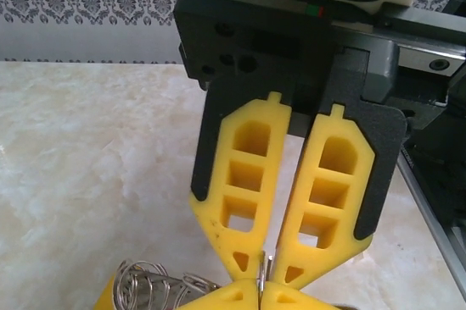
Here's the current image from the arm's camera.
### Which way should the orange-yellow key @ column 101, row 307 slide to reach the nearer side edge of the photo, right or left?
left

### Which border of the frame, left or right, lies furthest from the orange-yellow key @ column 101, row 307?
right

